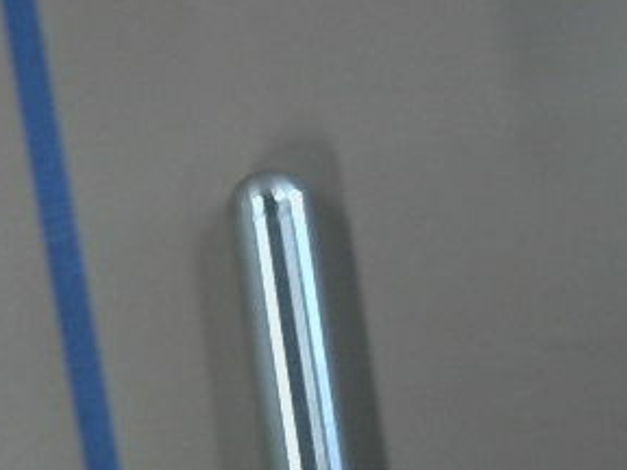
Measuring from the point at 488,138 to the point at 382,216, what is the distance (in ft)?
0.135

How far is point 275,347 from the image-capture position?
0.303 m

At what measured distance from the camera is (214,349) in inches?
12.11

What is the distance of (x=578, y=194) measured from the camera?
1.025 feet

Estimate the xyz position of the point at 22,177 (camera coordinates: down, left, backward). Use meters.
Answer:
(-0.017, 0.084, -0.301)

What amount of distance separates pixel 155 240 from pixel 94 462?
0.221ft

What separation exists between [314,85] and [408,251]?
5.8 cm

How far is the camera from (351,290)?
1.014 feet

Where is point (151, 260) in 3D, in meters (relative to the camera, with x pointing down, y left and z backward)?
(0.007, 0.048, -0.305)

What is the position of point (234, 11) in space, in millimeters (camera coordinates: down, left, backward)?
(-67, 24, -302)

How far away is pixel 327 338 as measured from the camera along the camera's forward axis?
0.997 ft

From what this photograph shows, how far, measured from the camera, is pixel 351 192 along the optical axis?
0.308 meters

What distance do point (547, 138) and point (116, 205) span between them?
13.3 centimetres

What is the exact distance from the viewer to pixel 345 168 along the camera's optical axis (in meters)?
0.307

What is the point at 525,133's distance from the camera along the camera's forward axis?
1.018ft

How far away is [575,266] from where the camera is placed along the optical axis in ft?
1.029

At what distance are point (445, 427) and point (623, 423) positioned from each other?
0.058m

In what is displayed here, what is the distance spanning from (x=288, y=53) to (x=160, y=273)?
0.249ft
